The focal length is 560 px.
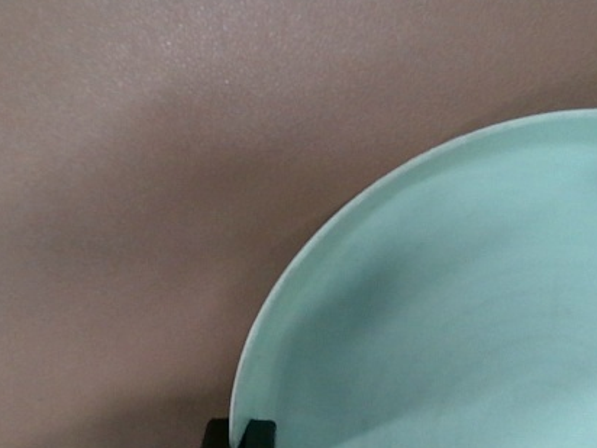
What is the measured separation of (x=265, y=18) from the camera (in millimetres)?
139

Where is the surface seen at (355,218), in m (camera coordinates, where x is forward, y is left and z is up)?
(0.146, -0.015, 0.001)

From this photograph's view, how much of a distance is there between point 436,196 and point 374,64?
3.7 cm

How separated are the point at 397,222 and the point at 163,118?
0.218 feet

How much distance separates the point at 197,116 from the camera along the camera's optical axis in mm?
143

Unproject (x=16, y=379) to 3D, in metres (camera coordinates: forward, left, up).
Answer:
(0.157, 0.081, -0.045)

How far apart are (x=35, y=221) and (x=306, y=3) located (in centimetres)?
9.0

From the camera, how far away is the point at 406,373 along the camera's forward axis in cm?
16.2

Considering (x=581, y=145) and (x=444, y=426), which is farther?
(x=444, y=426)

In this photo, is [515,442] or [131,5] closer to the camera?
[131,5]

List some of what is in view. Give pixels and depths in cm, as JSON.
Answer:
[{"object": "green plate", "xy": [516, 351], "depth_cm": 16.2}]

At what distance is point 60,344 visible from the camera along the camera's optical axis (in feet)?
0.509

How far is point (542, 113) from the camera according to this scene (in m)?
0.147

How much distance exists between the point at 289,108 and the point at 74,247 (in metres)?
0.068

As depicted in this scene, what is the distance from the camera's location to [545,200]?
15.0 centimetres

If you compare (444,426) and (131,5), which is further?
(444,426)

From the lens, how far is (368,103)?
5.70 inches

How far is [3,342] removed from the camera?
0.505ft
